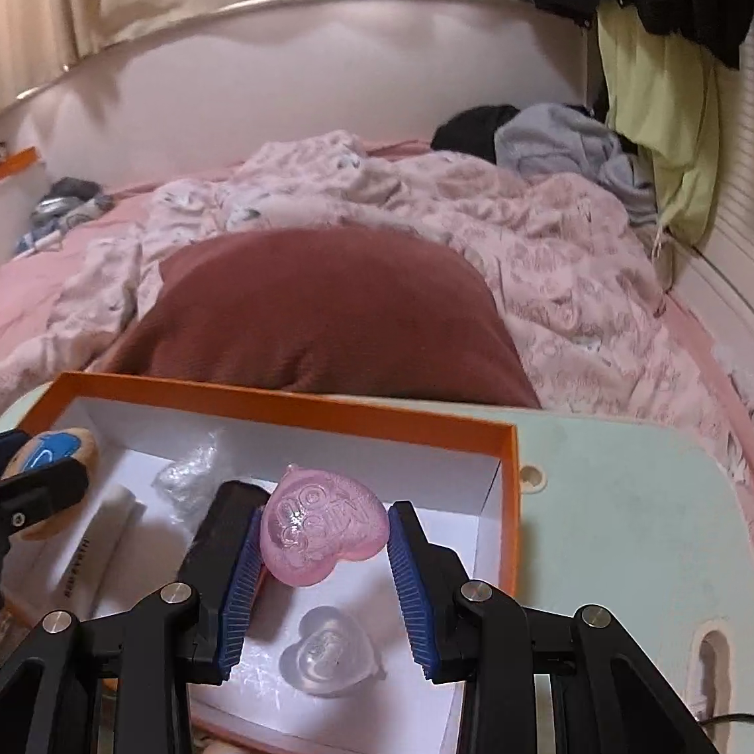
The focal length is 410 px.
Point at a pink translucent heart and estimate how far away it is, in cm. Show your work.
Location: (322, 519)
Edges: (314, 583), (336, 474)
Apparent size = √((336 − 314)² + (583 − 474)²) = 111 px
Physical size ≈ 3.3 cm
Depth = focal length × physical size ÷ apparent size = 410 × 3.3 ÷ 111 = 12.2 cm
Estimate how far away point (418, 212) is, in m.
0.60
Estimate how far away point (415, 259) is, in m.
0.27
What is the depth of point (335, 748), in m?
0.12
